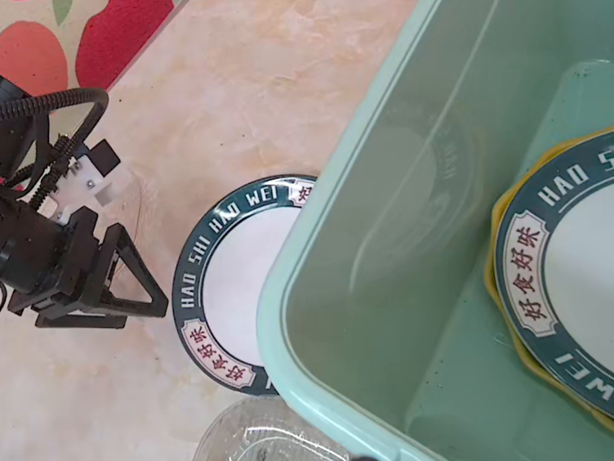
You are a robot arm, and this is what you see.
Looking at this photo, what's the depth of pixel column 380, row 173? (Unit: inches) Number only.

12

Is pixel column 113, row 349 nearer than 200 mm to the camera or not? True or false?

False

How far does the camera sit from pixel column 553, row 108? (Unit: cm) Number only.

48

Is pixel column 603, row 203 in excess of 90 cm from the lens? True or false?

False

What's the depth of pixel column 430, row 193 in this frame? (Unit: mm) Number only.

349

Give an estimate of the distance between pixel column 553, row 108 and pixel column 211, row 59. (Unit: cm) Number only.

34

